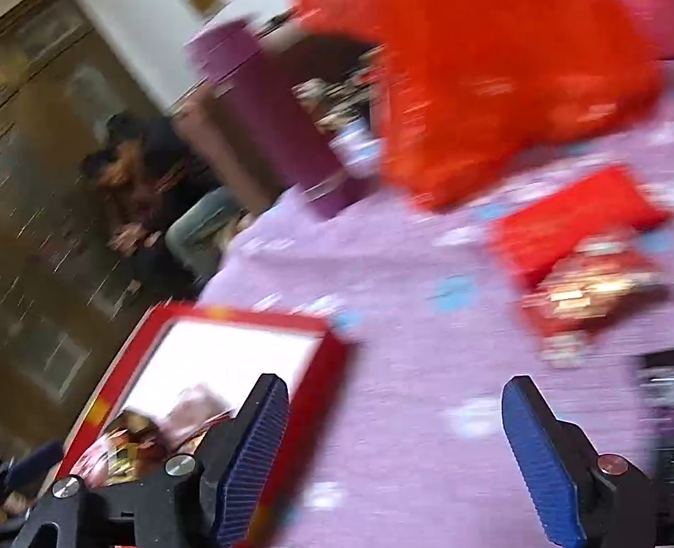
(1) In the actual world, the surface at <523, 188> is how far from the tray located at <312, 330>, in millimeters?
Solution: 182 millimeters
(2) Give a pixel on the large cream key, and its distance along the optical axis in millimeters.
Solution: not in view
